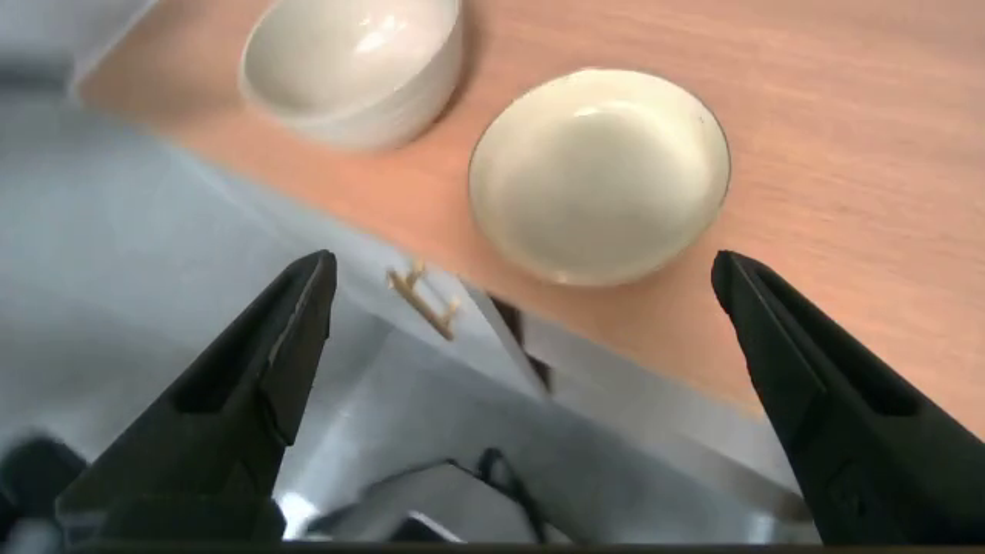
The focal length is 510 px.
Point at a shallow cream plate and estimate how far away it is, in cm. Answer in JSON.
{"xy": [601, 163], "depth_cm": 30.6}
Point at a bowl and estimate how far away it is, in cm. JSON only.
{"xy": [350, 66], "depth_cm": 39.0}
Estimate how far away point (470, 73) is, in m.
0.371
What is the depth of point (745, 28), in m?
0.340
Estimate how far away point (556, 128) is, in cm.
32.7
